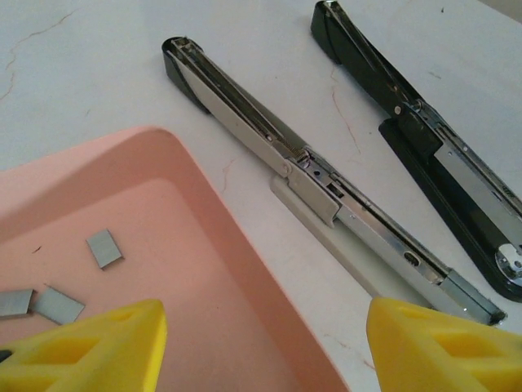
The camera sees the staples at <106, 247> at a depth of 17.5 centimetres.
A grasp on the staples at <106, 247> requires a jaw opening of about 1.3 centimetres.
The pink tray at <216, 244> appears at a camera distance of 18.4 centimetres.
